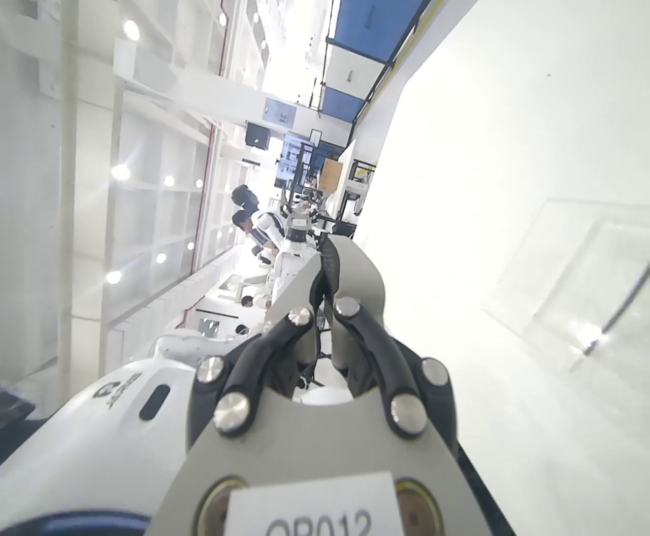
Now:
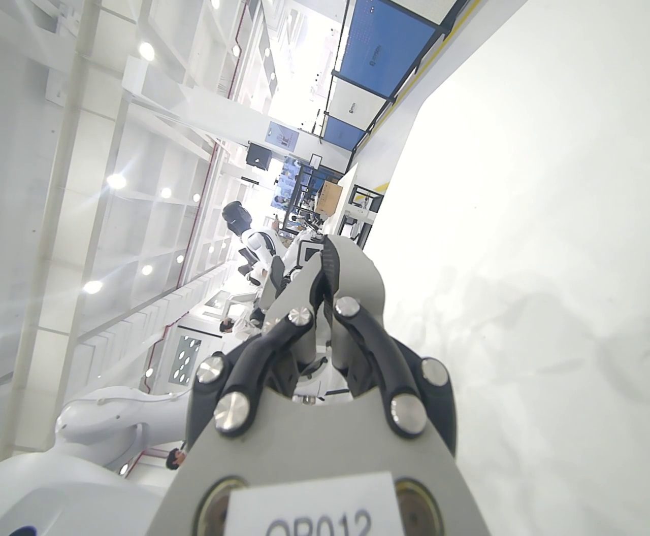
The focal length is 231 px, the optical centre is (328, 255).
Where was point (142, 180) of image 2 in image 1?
[144, 170]
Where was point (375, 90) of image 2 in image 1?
[372, 55]
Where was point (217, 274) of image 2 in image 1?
[227, 258]
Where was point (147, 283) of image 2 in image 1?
[163, 271]
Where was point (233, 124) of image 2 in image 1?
[228, 104]
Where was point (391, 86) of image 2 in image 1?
[390, 49]
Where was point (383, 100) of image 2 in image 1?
[381, 65]
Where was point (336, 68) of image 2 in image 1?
[330, 34]
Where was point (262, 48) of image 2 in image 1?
[250, 13]
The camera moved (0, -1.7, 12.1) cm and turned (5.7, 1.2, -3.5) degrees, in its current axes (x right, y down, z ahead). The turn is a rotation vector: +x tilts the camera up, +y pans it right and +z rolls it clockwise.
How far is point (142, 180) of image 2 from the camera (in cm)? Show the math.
Same point in image 1: (144, 170)
Lens distortion: small
With the camera's turn undone = (144, 170) rotated by (-5.7, -1.2, 3.5) degrees = (147, 183)
Shift in x = 147 - 142 = 5 px, too small to triangulate
Depth by eye ≈ 359.4 cm
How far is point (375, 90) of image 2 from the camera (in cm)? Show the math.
Same point in image 1: (372, 55)
Lens distortion: small
With the camera's turn undone = (372, 55) rotated by (-5.7, -1.2, 3.5) degrees = (374, 95)
Shift in y = 95 - 90 = 5 px, too small to triangulate
Depth by eye ≈ 331.6 cm
